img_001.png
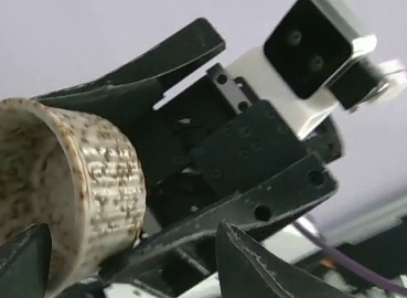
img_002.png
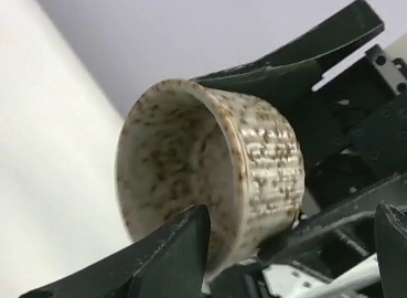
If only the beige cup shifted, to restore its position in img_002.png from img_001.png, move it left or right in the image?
right
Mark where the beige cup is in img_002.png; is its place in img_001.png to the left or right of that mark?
left
